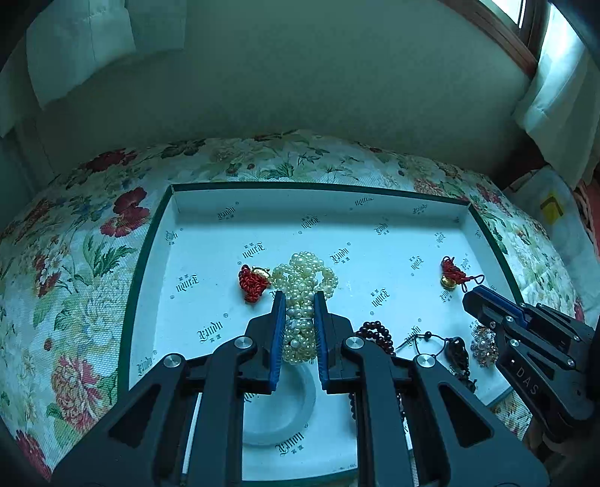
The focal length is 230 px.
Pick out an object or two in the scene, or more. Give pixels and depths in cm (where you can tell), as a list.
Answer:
- floral cloth [75,262]
- white box lid [210,225]: 19.5 cm
- pearl strand [304,277]

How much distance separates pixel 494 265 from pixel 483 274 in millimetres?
18

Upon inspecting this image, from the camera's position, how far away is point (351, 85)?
0.333 meters

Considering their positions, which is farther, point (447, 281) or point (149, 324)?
point (447, 281)

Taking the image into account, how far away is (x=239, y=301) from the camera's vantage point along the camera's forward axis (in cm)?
15.7

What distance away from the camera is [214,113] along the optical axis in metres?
0.320

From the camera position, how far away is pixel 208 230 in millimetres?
191

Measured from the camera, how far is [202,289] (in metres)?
0.158

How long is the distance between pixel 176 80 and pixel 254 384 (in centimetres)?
40.9

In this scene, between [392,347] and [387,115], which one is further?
[387,115]

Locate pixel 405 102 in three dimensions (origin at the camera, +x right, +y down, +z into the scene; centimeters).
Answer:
(21.0, -27.6, 36.2)

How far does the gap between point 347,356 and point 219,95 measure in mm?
390

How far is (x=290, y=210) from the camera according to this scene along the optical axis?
20.8 cm

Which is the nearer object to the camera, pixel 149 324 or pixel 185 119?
pixel 149 324

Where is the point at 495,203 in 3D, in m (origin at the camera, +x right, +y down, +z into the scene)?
(0.418, -0.082, 0.355)

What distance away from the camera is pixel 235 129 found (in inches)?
13.65

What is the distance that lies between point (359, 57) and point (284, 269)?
1.252 ft

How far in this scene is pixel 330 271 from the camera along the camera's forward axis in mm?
138
